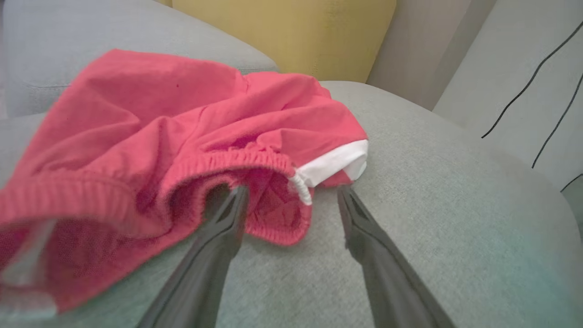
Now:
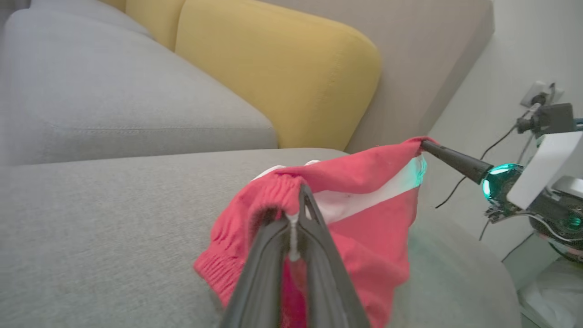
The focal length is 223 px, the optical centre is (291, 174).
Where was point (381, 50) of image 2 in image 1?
out of view
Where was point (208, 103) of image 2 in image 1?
[198, 46]
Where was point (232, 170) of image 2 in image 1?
hidden
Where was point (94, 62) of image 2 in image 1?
[77, 22]
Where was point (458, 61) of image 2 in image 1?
out of view
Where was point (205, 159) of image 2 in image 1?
hidden
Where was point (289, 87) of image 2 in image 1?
[289, 14]
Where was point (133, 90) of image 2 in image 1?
[113, 42]
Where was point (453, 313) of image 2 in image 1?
[486, 243]
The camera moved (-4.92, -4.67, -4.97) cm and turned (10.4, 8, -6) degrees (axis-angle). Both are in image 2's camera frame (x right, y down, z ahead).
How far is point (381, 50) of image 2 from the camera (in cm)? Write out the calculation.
Same point in image 1: out of view, so can't triangulate
Estimated depth: about 81.3 cm
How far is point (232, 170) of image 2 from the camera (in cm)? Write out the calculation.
Same point in image 1: hidden, so can't triangulate
Estimated depth: about 31.8 cm
